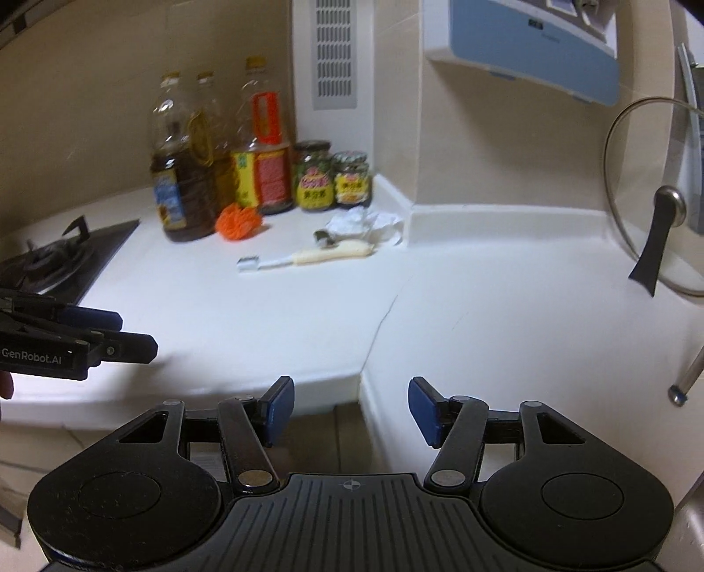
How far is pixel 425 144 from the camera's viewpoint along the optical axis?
380 mm

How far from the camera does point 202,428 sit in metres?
0.08

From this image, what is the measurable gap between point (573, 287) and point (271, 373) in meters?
0.39

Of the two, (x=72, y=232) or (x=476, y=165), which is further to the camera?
(x=72, y=232)

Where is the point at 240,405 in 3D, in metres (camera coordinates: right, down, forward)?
(-0.030, 0.031, 0.089)

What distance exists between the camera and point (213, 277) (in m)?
0.39

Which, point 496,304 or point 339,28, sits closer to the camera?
point 496,304

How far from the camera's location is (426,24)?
0.909ft

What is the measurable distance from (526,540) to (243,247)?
1.548 feet

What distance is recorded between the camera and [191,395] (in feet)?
0.81

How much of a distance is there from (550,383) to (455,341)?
0.327ft

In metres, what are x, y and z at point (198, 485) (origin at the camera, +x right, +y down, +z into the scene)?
(-0.028, 0.035, 0.050)

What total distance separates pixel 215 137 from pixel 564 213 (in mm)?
628

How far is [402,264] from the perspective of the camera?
1.335 ft

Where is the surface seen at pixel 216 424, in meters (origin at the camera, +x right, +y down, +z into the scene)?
(-0.035, 0.035, 0.080)

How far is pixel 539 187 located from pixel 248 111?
1.605ft

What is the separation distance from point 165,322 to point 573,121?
0.65 metres

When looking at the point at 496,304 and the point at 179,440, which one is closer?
the point at 179,440

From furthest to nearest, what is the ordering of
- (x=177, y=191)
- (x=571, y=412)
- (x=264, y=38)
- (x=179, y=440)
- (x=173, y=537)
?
(x=264, y=38), (x=177, y=191), (x=571, y=412), (x=179, y=440), (x=173, y=537)

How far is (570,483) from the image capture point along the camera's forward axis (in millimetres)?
47

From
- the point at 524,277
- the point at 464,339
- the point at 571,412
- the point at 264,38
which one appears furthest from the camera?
the point at 264,38

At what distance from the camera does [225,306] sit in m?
0.34

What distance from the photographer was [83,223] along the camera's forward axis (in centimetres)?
48.9
